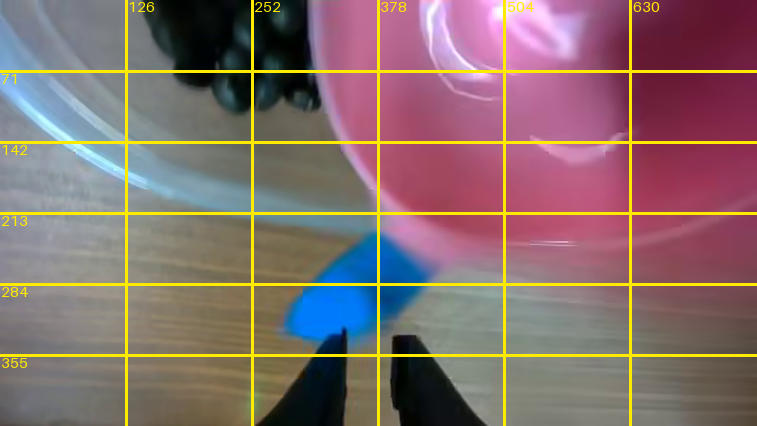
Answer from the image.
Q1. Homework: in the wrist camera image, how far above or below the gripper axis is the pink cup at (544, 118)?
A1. up: 4 cm

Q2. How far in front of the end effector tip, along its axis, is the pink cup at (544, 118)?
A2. 8 cm

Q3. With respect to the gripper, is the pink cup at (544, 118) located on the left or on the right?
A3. right

